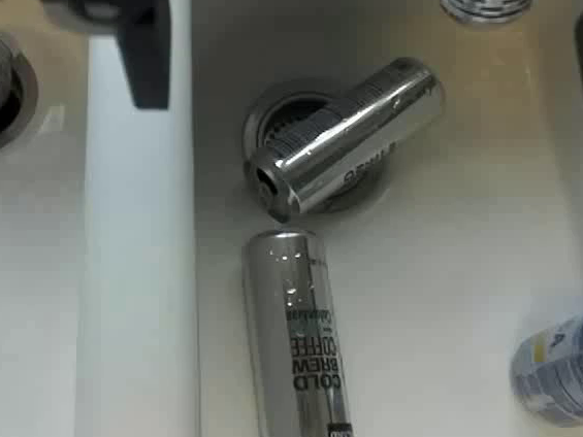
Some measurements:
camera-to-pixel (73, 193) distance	33.8 cm.
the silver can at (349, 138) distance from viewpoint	32.1 cm.
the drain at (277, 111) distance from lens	35.7 cm.
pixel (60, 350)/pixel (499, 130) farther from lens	Pixel (499, 130).
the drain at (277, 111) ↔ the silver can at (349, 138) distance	5.0 cm.
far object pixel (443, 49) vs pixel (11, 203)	Pixel (443, 49).
